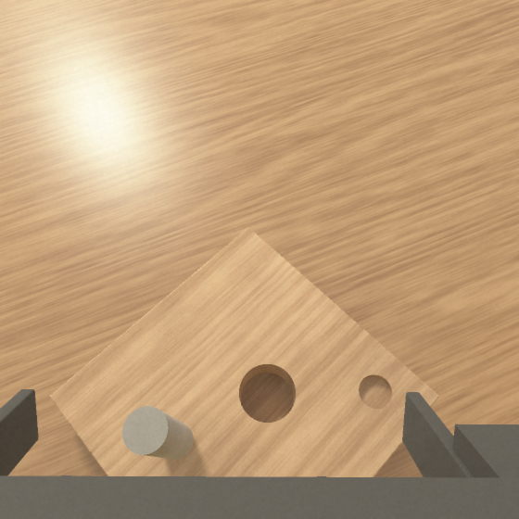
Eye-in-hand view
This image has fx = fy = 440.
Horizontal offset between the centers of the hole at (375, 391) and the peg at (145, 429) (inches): 3
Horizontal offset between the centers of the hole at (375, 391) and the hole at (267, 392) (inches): 2
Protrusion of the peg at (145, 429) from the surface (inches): 2
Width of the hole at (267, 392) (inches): 1
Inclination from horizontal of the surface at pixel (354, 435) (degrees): 0
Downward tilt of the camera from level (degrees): 64
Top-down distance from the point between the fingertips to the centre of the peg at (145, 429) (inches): 1
